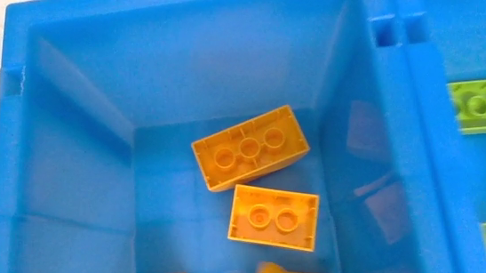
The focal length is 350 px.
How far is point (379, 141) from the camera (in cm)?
12.7
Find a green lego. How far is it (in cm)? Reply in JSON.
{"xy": [483, 102], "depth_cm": 21.2}
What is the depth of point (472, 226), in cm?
10.7
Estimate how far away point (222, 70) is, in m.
0.18
